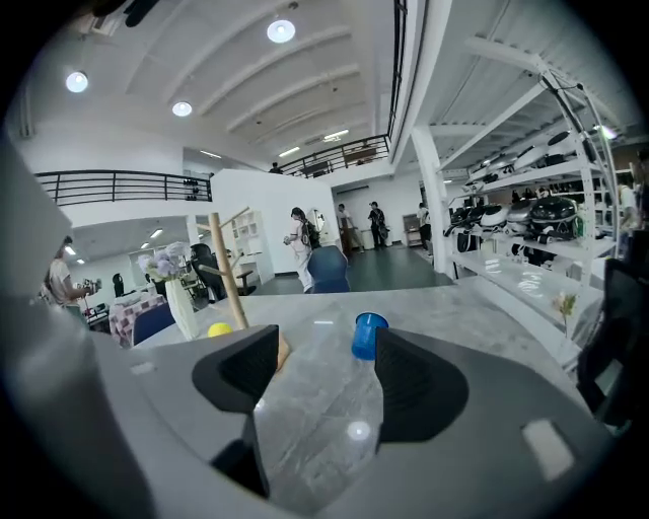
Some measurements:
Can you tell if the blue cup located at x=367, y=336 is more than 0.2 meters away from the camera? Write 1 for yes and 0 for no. 1
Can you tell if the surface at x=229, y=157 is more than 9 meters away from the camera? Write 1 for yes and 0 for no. 0
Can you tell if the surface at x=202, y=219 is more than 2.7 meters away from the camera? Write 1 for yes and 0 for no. 1
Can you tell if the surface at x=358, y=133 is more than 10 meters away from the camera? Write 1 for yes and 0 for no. 0
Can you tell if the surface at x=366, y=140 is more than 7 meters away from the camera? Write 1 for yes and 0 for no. 0
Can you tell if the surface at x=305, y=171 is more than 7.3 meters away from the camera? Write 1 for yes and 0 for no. 0
